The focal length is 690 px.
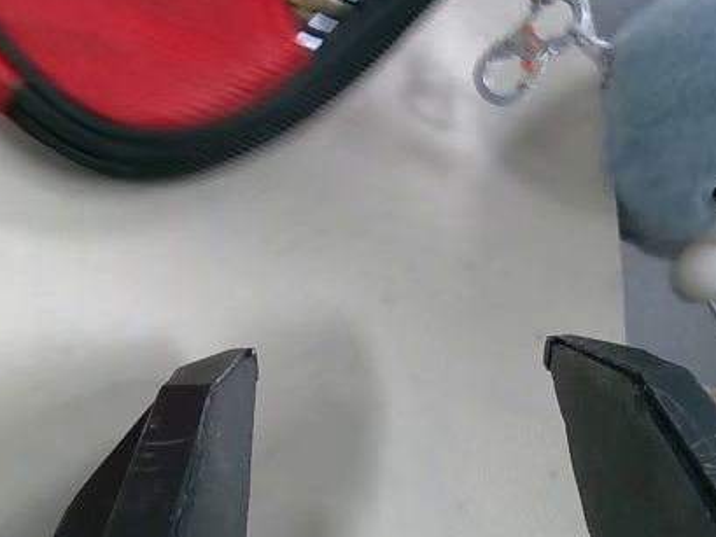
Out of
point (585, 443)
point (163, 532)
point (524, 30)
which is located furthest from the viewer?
point (524, 30)

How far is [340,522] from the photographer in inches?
4.85

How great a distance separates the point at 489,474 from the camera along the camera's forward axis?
0.469ft

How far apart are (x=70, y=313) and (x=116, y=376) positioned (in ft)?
0.044

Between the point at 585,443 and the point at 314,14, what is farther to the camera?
the point at 314,14

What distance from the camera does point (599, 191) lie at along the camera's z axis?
8.28 inches

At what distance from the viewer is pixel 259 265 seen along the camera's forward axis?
0.142m

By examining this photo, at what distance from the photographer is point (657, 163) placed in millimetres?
190

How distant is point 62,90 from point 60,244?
0.027 m

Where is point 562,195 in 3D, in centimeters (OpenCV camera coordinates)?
(5.9, -2.1, 20.4)

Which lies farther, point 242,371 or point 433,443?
point 433,443

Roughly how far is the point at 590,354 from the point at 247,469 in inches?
2.00

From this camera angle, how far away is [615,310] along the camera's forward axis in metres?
0.189

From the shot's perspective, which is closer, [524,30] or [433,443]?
[433,443]

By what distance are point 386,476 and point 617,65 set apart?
135mm

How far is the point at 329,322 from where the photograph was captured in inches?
5.69

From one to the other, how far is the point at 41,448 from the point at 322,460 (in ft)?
0.162

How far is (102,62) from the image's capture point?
0.414 feet

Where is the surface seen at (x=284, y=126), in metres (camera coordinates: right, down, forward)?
(-0.016, -0.031, 0.150)

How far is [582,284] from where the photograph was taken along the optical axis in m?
0.188

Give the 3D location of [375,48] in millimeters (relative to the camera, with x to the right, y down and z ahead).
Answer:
(4, -52, 164)

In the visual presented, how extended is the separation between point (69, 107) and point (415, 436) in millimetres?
90

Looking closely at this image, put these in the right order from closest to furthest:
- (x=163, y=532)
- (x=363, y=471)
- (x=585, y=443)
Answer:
1. (x=163, y=532)
2. (x=585, y=443)
3. (x=363, y=471)
